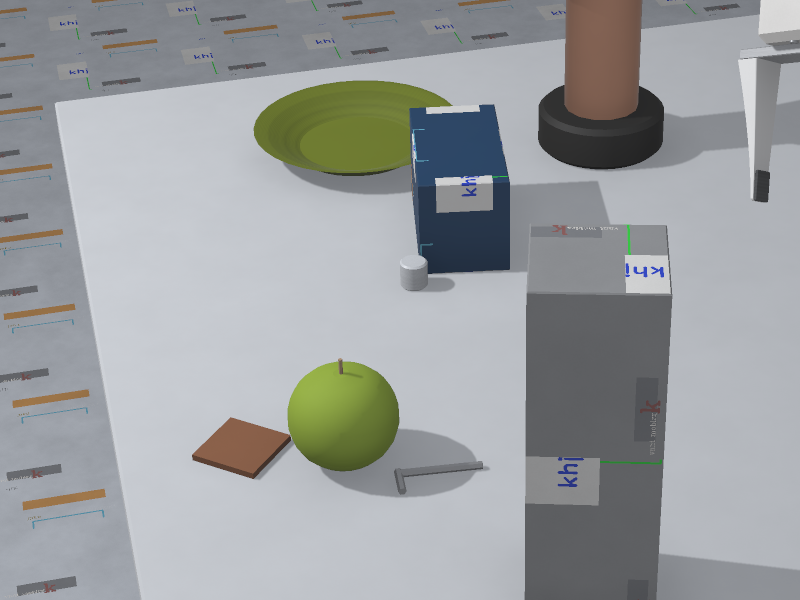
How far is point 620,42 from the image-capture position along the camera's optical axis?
1.463m

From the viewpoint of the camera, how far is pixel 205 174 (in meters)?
1.512

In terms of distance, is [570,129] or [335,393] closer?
[335,393]

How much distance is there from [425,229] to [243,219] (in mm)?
170

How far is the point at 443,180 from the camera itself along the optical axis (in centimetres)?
133.6

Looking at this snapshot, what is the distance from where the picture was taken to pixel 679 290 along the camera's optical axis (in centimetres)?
134.0

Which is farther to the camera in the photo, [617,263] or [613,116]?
[613,116]

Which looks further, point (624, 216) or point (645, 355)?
point (624, 216)

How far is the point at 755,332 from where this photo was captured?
129.1 cm

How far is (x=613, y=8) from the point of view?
1.445 meters

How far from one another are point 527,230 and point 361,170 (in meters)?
0.150

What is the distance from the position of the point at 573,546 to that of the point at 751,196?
23.1 centimetres

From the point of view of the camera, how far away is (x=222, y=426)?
3.964 feet

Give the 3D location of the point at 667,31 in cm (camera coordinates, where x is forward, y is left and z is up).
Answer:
(172.2, -24.4, 24.5)

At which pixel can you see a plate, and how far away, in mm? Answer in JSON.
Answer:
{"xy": [344, 126], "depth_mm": 1569}

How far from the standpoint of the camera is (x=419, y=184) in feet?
4.371

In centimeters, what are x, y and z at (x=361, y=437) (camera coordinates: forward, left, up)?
(113.6, 2.3, -8.3)

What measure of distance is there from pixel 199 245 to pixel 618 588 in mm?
515
